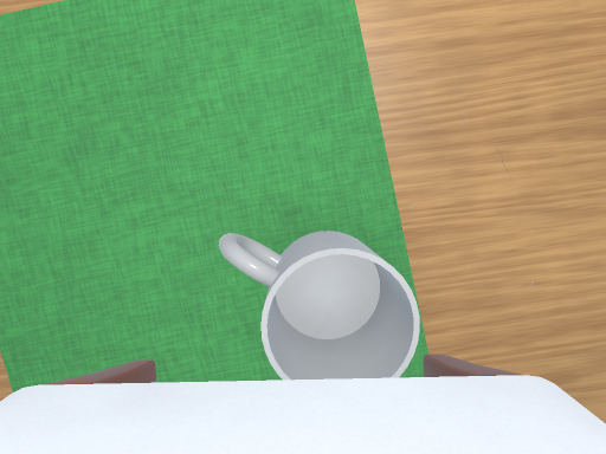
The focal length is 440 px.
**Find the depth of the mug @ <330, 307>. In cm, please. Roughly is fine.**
30 centimetres

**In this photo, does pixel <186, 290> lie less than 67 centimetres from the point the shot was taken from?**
Yes

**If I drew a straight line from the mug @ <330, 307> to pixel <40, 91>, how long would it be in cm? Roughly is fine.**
24 centimetres

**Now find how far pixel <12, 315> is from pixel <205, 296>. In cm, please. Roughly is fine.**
13 centimetres

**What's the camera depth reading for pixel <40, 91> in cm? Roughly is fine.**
29 centimetres

